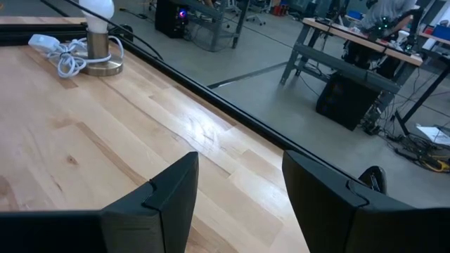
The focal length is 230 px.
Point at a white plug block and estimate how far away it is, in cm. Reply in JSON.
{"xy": [44, 43], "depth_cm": 45.2}
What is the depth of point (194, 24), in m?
3.781
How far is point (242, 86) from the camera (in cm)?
269.9
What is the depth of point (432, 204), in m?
1.774
